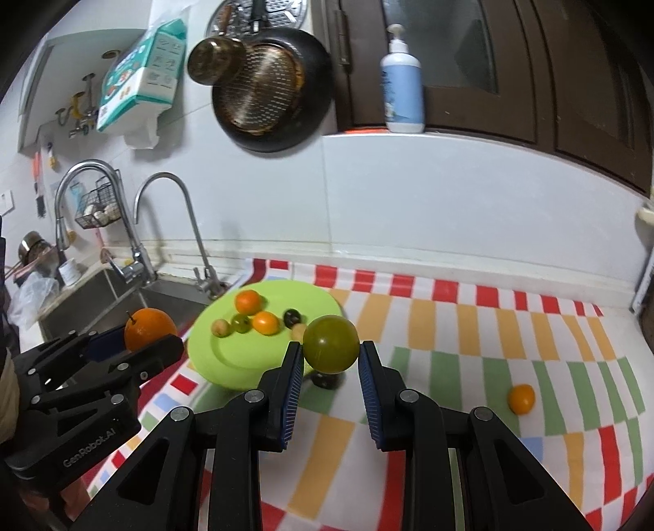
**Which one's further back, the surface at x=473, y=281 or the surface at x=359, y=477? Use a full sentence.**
Of the pair the surface at x=473, y=281 and the surface at x=359, y=477, the one farther out is the surface at x=473, y=281.

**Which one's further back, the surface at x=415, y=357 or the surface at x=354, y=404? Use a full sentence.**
Of the pair the surface at x=415, y=357 and the surface at x=354, y=404, the one farther out is the surface at x=415, y=357.

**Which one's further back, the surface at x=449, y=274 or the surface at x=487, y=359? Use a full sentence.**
Of the pair the surface at x=449, y=274 and the surface at x=487, y=359, the one farther out is the surface at x=449, y=274.

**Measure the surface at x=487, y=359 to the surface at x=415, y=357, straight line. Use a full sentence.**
Measured in 3D, the distance from the surface at x=487, y=359 to the surface at x=415, y=357 is 3.8 in.

